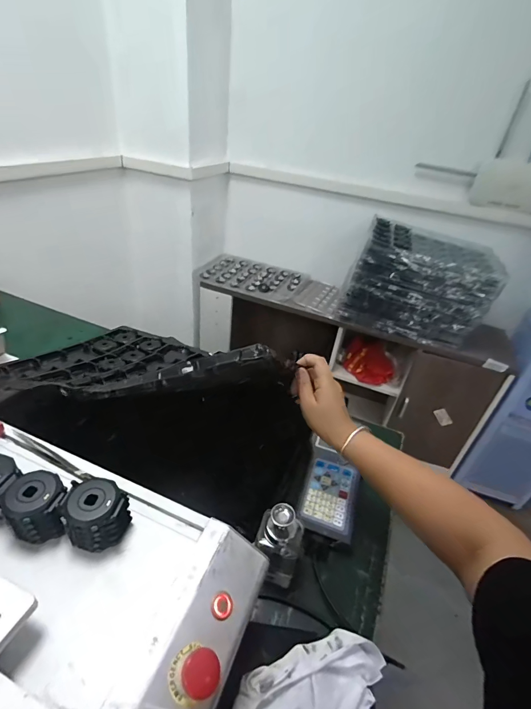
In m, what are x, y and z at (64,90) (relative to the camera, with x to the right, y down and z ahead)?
(-0.758, -0.994, 1.337)

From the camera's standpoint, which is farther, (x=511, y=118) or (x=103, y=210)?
(x=103, y=210)

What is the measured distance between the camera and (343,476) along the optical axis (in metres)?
0.570

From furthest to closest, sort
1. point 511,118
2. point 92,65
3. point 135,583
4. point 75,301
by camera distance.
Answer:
point 75,301 > point 92,65 > point 511,118 > point 135,583

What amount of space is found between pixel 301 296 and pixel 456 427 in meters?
0.778

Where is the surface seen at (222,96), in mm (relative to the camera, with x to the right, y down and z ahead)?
(-163, -991, 1364)

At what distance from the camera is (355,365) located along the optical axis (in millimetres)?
1465

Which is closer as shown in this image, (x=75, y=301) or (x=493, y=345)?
(x=493, y=345)

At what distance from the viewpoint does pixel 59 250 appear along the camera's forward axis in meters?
1.517

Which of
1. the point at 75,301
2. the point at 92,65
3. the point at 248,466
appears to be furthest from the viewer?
the point at 75,301

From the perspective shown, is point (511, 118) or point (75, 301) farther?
point (75, 301)

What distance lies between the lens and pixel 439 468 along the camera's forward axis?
4.817ft

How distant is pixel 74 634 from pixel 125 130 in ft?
4.972

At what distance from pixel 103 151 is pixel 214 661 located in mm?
1541

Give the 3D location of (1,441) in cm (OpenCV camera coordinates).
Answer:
(-31.6, 10.4, 42.4)

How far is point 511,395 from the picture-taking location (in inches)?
49.22

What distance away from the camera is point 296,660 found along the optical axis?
38.2 centimetres

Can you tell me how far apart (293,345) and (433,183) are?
0.900 meters

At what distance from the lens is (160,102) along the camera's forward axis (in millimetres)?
1234

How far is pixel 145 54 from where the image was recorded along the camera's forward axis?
3.832 feet

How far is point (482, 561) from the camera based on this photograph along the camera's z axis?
1.263 feet

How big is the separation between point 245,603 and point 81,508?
175mm

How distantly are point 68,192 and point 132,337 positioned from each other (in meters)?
0.970
